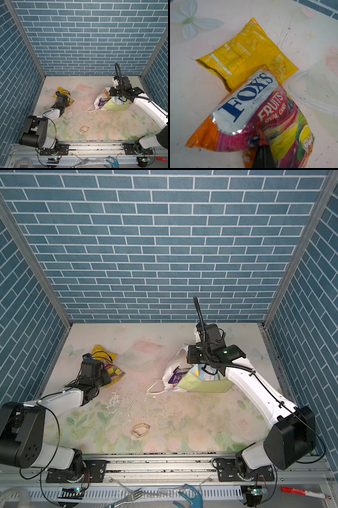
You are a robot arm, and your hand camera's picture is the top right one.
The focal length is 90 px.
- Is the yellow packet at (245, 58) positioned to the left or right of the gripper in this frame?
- Left
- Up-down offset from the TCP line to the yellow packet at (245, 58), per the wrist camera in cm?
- 6.6 centimetres up
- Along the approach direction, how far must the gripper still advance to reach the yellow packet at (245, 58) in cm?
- 8.9 centimetres
